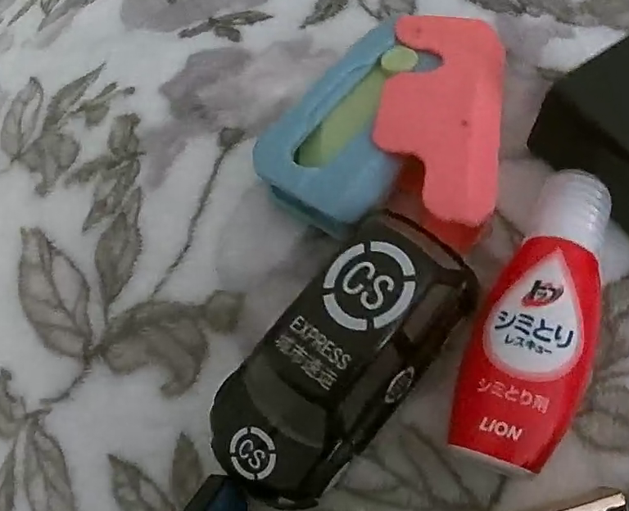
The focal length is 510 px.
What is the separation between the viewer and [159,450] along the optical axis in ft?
0.383

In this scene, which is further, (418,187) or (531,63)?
(531,63)

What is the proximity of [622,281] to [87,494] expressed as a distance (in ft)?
0.499

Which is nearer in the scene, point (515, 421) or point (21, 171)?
point (515, 421)

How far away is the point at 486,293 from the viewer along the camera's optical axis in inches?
4.51

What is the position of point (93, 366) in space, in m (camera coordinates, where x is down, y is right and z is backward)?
(0.028, -0.063, -0.130)

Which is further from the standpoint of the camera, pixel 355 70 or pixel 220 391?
pixel 355 70

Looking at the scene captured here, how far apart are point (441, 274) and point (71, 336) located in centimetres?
10.6

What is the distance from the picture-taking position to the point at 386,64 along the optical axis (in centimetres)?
12.8

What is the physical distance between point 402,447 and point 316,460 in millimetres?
23

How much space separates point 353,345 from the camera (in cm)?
9.1

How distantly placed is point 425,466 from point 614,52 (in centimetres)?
11.3

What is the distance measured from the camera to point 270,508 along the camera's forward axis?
106 mm

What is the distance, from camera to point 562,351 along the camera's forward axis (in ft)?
0.290

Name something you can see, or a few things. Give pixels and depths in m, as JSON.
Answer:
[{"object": "red stain-remover bottle", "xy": [527, 361], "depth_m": 0.089}, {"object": "black toy car", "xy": [337, 369], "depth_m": 0.090}]

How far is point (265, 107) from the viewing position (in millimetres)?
152

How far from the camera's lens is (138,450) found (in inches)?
4.63

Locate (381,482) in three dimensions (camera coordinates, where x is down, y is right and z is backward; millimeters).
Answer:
(50, 14, -103)
